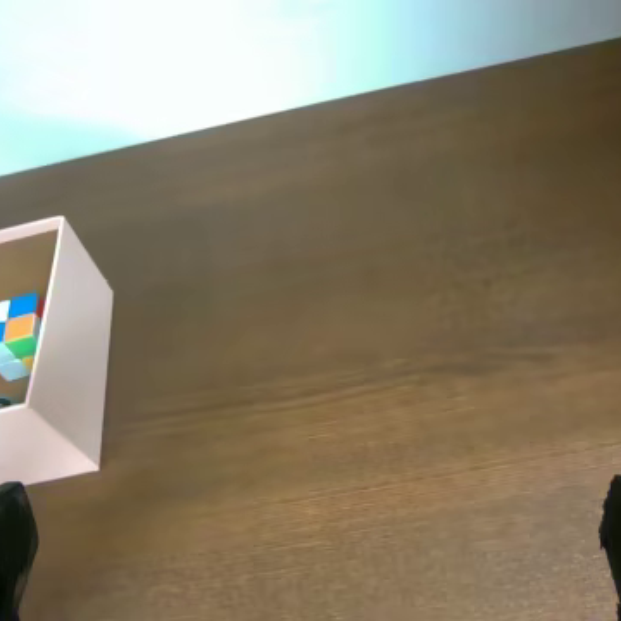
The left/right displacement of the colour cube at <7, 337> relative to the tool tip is 248mm left.
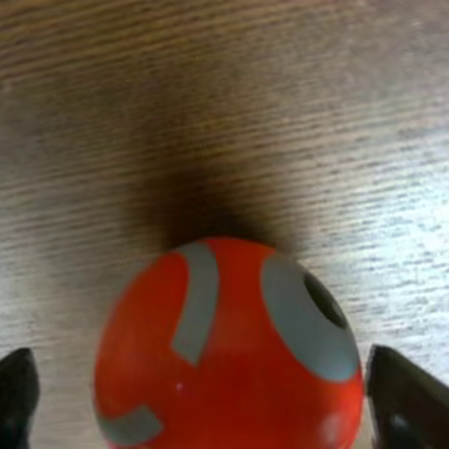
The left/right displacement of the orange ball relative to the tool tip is 6mm right.
